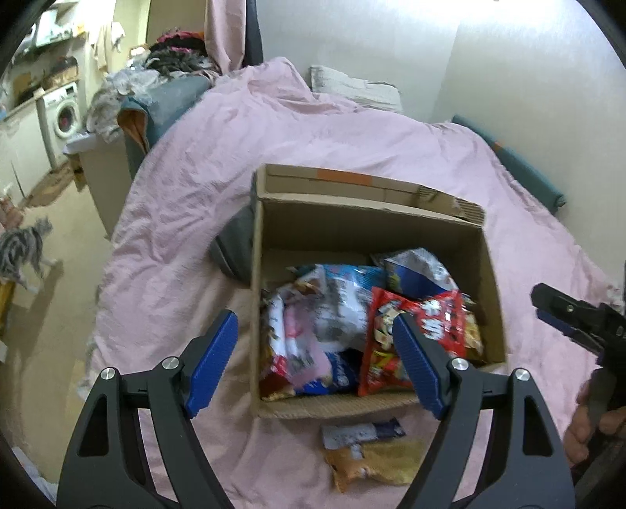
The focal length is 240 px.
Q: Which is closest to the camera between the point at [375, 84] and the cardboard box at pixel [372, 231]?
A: Going with the cardboard box at pixel [372, 231].
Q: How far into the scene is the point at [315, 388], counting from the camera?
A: The depth is 20.5cm.
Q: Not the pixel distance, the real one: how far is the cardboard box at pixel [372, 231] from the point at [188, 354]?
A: They're about 22.7cm apart.
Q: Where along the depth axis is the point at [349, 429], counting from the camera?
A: Estimated at 19.1cm.
